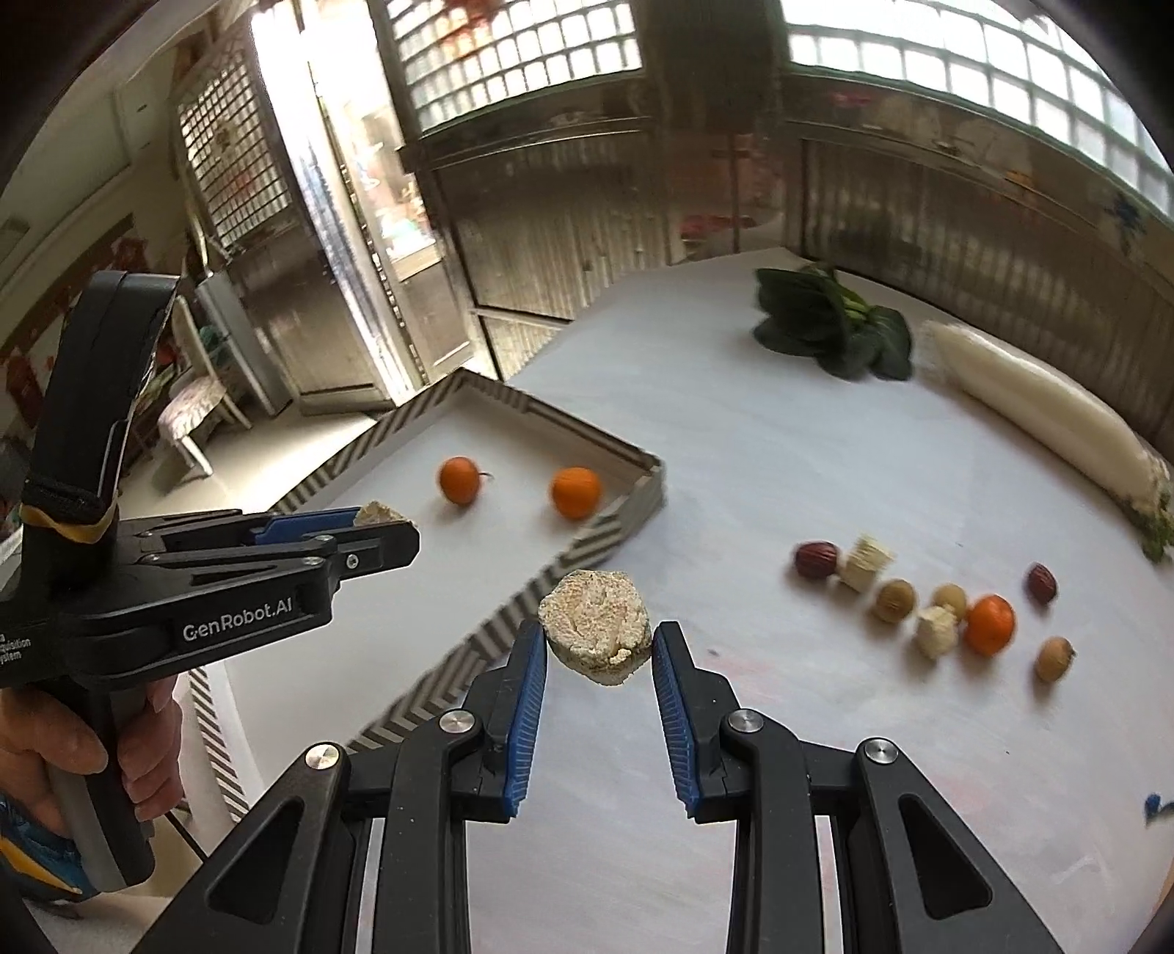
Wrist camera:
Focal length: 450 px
How much is the width of the smaller orange at pixel [577, 488]? A rough figure will do.
0.03 m.
Could you estimate how far the tray is from the camera? A rough figure will do.
0.25 m.
Distance of the smaller orange at pixel [577, 488] relative to the tray at pixel [409, 637]? A rough figure will do.
0.14 m.
